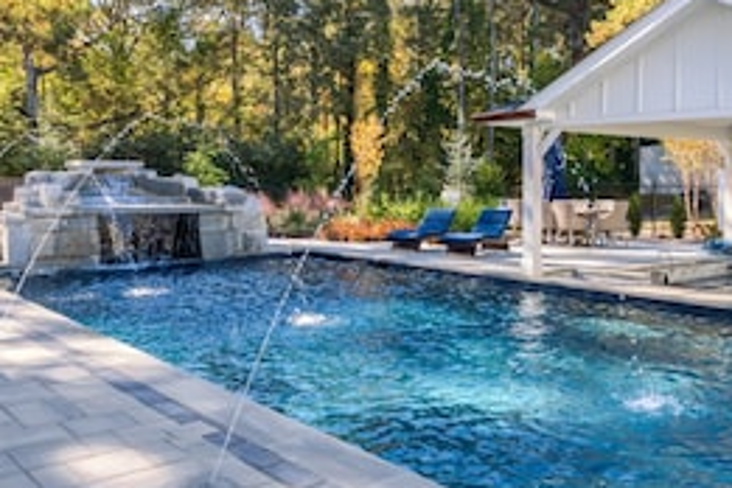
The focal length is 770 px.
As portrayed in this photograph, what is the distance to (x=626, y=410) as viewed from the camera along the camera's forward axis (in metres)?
5.53

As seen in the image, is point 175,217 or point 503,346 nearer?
point 503,346

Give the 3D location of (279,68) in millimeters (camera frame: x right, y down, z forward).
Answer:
(-3014, -6267, 26868)

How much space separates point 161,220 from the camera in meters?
14.1

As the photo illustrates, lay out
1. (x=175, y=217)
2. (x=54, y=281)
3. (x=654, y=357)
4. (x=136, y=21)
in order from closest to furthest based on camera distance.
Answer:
(x=654, y=357)
(x=54, y=281)
(x=175, y=217)
(x=136, y=21)

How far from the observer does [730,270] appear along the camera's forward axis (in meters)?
11.4

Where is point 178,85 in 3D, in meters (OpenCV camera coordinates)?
(-6.40, -5.54, 26.42)

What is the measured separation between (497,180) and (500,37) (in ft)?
30.8

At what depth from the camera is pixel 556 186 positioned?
57.6 feet

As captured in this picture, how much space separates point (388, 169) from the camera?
83.3ft

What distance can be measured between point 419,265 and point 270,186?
40.2ft

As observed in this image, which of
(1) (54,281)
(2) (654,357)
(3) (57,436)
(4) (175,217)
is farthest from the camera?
(4) (175,217)

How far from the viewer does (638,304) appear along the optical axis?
30.5ft

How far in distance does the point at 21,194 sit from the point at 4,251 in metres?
0.98

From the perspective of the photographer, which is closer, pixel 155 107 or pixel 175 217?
pixel 175 217

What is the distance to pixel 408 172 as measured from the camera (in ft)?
85.1

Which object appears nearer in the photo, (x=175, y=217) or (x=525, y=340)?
(x=525, y=340)

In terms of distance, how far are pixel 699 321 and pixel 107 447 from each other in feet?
21.6

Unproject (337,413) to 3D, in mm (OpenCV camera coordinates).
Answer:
(-186, 1195, 5705)

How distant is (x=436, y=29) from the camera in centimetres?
2639

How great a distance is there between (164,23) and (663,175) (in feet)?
56.8

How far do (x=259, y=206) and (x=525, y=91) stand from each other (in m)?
15.4

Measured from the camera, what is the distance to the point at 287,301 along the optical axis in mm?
10203
